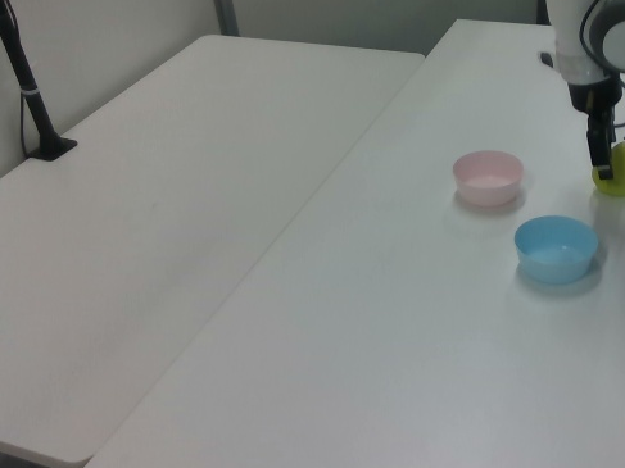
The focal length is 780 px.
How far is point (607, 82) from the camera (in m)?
1.112
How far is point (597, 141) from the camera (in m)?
1.136
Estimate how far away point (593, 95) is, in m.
1.122
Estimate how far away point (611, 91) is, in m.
1.122
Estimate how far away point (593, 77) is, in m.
1.095
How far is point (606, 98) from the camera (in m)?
1.125
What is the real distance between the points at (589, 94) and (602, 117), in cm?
4.4
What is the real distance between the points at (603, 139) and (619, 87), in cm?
7.8
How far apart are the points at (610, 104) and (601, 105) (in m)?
0.014
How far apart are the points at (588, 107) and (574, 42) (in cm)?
10.9
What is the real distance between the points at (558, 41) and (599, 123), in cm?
14.0
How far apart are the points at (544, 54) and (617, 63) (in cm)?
20.5
